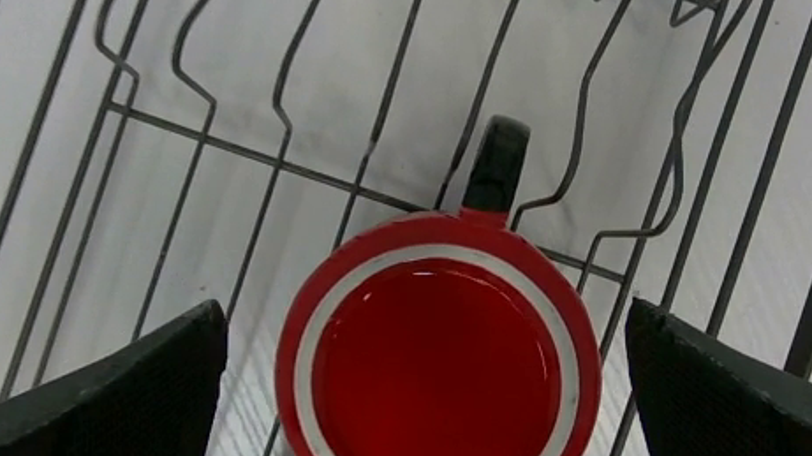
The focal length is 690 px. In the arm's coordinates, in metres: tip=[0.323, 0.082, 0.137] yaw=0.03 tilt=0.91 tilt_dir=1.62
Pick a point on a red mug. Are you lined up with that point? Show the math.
Red mug: pixel (437, 372)
Where the gripper would land, going straight down: (426, 312)
Error right in the picture ≈ 0.003 m
Error up in the picture ≈ -0.015 m
Picture right, in the arm's axes = (cos(yaw), sin(yaw)) = (cos(0.03), sin(0.03)) = (1.000, 0.030)
Picture up, in the arm's axes = (-sin(yaw), cos(yaw)) = (-0.030, 1.000)
Move = error right × picture right + error up × picture up = 0.003 × (1.000, 0.030) + (-0.015) × (-0.030, 1.000) = (0.003, -0.015) m
New position = tip + move = (0.323, 0.082) + (0.003, -0.015) = (0.326, 0.067) m
Distance to move = √(0.003² + (-0.015)²) = 0.015 m
Lined up (within 0.02 m)? 0.015 < 0.02, so yes
